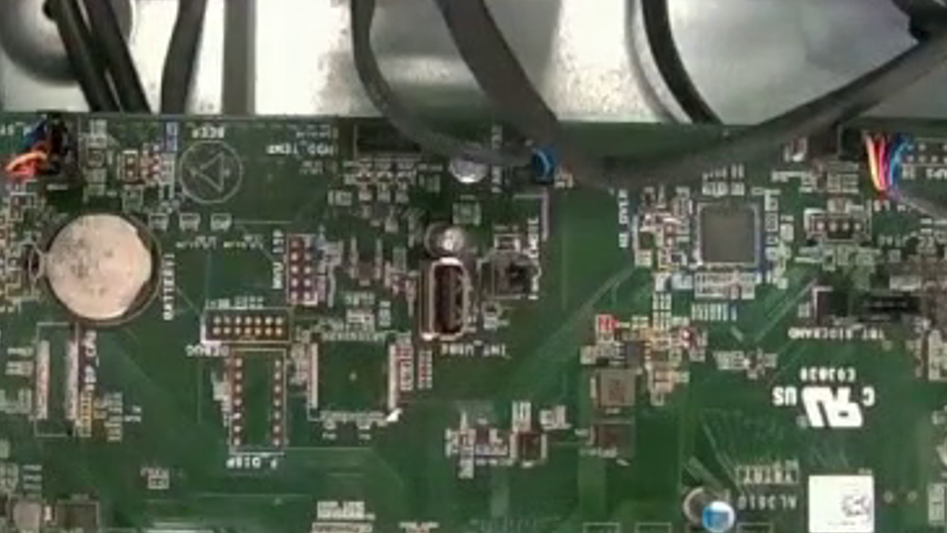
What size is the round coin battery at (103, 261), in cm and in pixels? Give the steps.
True size: about 2.1 cm
Endpoints: (62, 304), (139, 226)
Size in the image = sqrt((139 - 62)^2 + (304 - 226)^2) = 110 px
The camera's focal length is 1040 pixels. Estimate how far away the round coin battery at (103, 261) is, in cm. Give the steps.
Depth = focal length * true size / size in the image = 1040 * 2.1 / 110 = 19.9 cm
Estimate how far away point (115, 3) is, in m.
0.220
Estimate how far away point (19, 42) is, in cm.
21.9
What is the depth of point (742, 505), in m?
0.203
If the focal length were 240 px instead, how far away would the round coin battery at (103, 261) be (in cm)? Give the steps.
Depth = focal length * true size / size in the image = 240 * 2.1 / 110 = 4.6 cm
